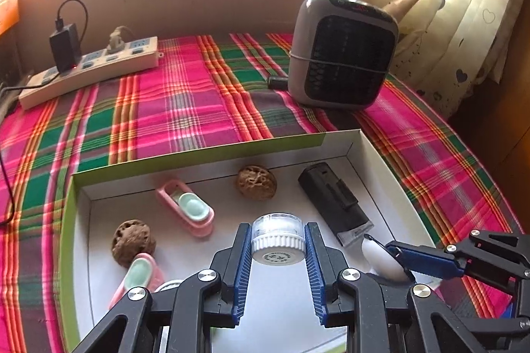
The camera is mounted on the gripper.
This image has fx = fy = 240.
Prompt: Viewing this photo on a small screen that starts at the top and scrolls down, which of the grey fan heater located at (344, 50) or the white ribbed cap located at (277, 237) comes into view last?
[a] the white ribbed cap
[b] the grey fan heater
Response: [a] the white ribbed cap

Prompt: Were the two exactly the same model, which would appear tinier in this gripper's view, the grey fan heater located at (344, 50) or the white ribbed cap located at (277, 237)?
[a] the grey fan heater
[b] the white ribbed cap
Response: [a] the grey fan heater

